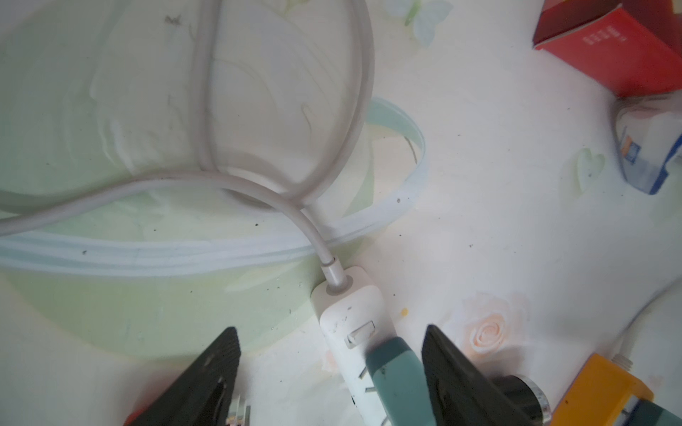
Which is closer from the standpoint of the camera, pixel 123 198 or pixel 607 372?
pixel 123 198

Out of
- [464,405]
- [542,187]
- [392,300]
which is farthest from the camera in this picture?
[542,187]

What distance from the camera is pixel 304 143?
5.57 inches

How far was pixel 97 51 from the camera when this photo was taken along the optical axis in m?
0.112

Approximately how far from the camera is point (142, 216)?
0.414ft

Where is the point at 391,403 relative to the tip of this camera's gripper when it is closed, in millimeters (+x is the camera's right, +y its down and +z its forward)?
(27, 37, 17)

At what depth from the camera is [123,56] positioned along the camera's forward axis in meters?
0.114

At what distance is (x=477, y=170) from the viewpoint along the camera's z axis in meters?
0.176

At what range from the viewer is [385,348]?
13.7 centimetres

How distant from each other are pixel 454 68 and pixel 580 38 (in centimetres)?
8.0

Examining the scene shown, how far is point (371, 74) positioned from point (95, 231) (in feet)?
0.560

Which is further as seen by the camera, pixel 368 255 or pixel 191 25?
pixel 368 255

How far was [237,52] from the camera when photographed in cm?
12.6

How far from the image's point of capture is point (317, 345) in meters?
0.164

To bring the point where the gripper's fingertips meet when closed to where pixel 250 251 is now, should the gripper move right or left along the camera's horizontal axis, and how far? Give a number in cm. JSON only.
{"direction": "left", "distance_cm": 5.0}

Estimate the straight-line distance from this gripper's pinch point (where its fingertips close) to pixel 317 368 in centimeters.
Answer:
9.1

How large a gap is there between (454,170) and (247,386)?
0.197m

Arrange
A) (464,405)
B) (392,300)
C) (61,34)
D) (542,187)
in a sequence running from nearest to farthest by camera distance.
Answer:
1. (464,405)
2. (61,34)
3. (392,300)
4. (542,187)

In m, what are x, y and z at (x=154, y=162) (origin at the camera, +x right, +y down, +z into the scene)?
(-0.093, -0.021, 0.124)

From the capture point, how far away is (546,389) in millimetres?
238

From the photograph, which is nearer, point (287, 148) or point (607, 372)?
point (287, 148)

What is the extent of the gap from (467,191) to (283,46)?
5.99 inches

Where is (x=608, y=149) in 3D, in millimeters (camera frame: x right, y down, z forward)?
(239, -46, 207)

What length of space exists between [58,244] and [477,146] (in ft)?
0.833

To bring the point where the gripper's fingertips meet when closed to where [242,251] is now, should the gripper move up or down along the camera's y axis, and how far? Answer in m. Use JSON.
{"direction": "up", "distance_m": 0.025}

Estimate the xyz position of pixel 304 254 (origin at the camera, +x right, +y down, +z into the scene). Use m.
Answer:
(-0.018, 0.029, 0.152)

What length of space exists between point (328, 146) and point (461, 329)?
0.580 ft
